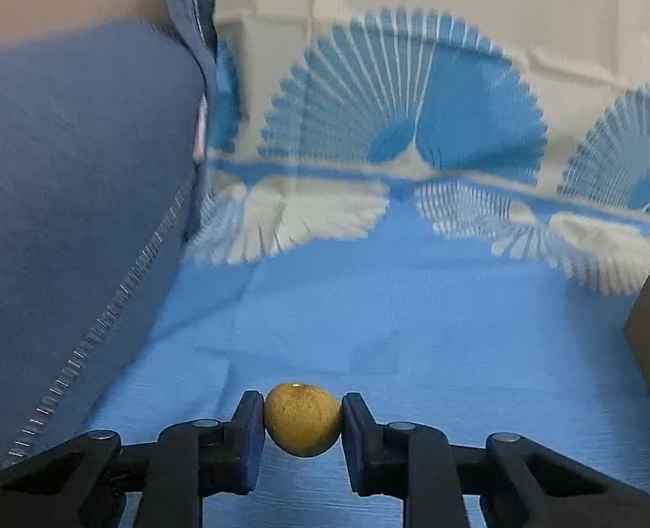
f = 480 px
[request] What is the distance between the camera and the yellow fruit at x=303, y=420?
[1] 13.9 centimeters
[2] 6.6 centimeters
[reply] [1]
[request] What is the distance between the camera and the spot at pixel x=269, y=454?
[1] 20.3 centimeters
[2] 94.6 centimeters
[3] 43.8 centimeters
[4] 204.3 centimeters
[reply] [1]
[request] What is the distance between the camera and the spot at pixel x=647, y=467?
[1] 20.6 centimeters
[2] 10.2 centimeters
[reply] [1]
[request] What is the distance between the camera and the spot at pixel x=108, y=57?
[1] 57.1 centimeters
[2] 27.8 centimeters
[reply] [2]
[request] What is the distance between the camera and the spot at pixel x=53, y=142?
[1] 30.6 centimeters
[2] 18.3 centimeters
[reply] [2]
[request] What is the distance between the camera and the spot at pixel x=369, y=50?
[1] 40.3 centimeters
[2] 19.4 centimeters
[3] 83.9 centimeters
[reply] [1]
